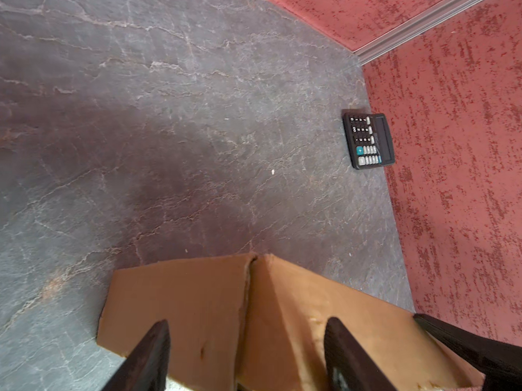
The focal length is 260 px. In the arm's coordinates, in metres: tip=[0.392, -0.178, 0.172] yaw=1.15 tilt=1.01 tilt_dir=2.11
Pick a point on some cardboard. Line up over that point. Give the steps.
Cardboard: at (247, 309)
Going straight down, the gripper lands at: (223, 330)
Offset right in the picture: about 0.006 m
Offset up in the picture: about 0.007 m
Picture right, in the arm's axes = (cos(yaw), sin(yaw)) = (cos(1.15), sin(1.15)) = (0.408, 0.913)
Picture up, in the arm's axes = (-sin(yaw), cos(yaw)) = (-0.913, 0.408)
Move = offset right * picture right + offset up * picture up = 0.006 * (0.408, 0.913) + 0.007 * (-0.913, 0.408) = (-0.004, 0.008) m
Target = tip + move = (0.392, -0.178) + (-0.004, 0.008) = (0.388, -0.170) m
Distance to move = sqrt((-0.004)^2 + 0.008^2) = 0.009 m
Already lined up (within 0.02 m)? 0.009 < 0.02, so yes
